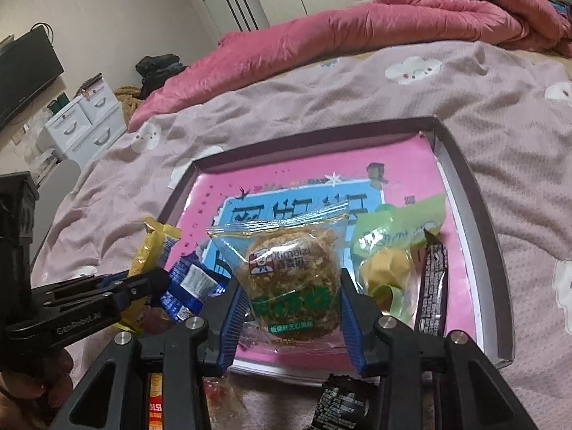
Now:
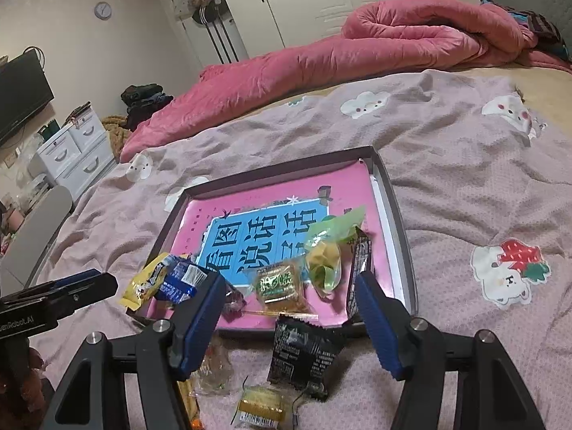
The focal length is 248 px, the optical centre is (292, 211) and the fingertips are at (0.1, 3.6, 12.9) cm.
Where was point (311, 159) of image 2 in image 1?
[356, 128]
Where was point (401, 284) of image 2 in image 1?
[480, 311]
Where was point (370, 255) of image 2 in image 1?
[446, 272]
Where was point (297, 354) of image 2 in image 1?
[352, 427]
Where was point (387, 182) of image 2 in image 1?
[462, 163]
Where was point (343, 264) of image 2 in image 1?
[410, 280]
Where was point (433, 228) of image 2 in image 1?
[517, 234]
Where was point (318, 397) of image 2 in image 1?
out of view
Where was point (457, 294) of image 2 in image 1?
[542, 325]
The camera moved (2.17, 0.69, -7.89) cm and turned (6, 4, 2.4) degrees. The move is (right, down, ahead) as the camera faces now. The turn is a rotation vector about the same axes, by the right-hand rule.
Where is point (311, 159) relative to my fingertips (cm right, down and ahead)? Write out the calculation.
Match in image 1: (356, 128)
Lens distortion: too large to triangulate
Depth by eye ≈ 33.1 cm
Right of the camera ≈ 2.7 cm
Down from the camera ≈ -7.0 cm
From the fingertips = (right, down, depth) − fingertips = (2.7, -7.0, 33.1) − (0.1, 3.6, 12.9) = (2.6, -10.6, 20.2) cm
Between the fingers? no
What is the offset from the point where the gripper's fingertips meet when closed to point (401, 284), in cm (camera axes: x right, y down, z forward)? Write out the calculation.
Match in image 1: (480, 311)
Lens distortion: too large to triangulate
Depth by eye ≈ 19.2 cm
Right of the camera ≈ 9.4 cm
Down from the camera ≈ 6.3 cm
From the fingertips = (right, down, depth) − fingertips = (9.4, 6.3, 19.2) − (0.1, 3.6, 12.9) = (9.3, 2.7, 6.3) cm
Between the fingers? no
